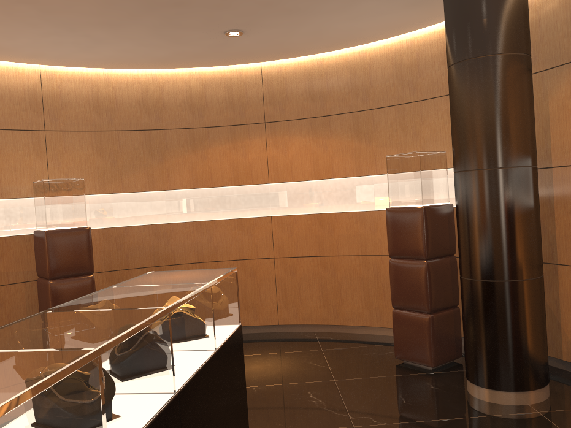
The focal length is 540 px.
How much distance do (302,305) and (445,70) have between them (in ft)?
10.3

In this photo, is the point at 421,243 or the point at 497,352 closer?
the point at 497,352

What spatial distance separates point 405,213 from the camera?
5.05 m

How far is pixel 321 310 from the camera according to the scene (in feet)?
21.6

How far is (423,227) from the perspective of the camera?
4.91 m

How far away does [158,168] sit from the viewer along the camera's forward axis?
21.7ft

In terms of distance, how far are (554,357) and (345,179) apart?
2.82m

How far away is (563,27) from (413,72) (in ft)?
5.36

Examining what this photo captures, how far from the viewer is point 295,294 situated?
262 inches

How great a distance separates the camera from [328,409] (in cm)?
423

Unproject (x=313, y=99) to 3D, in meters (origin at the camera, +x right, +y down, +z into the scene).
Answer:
(0.33, -1.37, 6.49)

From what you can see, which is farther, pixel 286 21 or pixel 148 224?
pixel 148 224

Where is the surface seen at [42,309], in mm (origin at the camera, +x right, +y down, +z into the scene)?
(-2452, 963, 5452)

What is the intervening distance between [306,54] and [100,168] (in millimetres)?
2757

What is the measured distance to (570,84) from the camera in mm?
4456

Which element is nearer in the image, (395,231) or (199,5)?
(199,5)

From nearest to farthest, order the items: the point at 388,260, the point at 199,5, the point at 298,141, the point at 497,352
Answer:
1. the point at 497,352
2. the point at 199,5
3. the point at 388,260
4. the point at 298,141

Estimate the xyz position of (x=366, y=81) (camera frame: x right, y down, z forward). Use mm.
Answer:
(919, -1501, 6189)

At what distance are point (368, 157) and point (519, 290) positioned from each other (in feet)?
8.54

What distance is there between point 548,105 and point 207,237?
4.00 m

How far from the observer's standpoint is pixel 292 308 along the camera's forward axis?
6.68m

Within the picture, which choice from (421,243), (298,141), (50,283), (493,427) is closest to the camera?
(493,427)

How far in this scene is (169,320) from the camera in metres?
2.29
